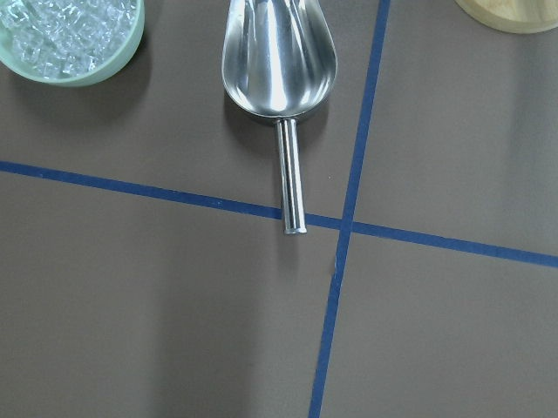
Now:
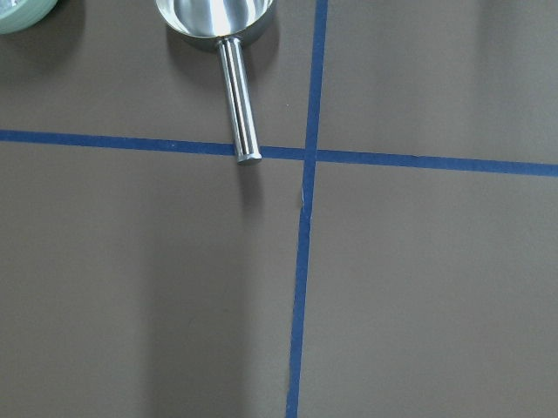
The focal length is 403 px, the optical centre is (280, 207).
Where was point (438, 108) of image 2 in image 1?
[469, 195]
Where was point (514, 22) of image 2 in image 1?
[545, 124]
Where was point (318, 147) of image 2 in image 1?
[354, 219]
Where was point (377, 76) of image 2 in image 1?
[415, 159]
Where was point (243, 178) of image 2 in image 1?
[282, 241]
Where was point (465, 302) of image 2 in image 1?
[479, 380]
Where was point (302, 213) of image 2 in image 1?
[334, 280]
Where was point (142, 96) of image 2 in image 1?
[195, 154]
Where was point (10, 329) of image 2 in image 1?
[44, 361]
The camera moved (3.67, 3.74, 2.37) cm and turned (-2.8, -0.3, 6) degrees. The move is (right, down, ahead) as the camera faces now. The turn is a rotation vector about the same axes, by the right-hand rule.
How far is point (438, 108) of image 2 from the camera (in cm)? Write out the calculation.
Match in image 1: (469, 195)
Lens distortion: small
Without the rotation = (469, 195) rotated by (2.8, 0.3, -6) degrees = (469, 155)
Disparity in y = 155 − 108 = 47 px
Pixels from centre = 155 − 207 = -52 px
Depth = (focal length × move down − pixels from centre × move ahead) / disparity = (403 × 3.74 − (-52) × 2.37) / 47 = (1507.22 − (-123.24)) / 47 = 1630.46 / 47 = 34.7 cm
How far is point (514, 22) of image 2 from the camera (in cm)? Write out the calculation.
Match in image 1: (545, 124)
Lens distortion: small
Without the rotation = (545, 124) rotated by (2.8, 0.3, -6) degrees = (540, 75)
Disparity in y = 75 − 22 = 53 px
Pixels from centre = 75 − 207 = -132 px
Depth = (focal length × move down − pixels from centre × move ahead) / disparity = (403 × 3.74 − (-132) × 2.37) / 53 = (1507.22 − (-312.84)) / 53 = 1820.06 / 53 = 34.3 cm
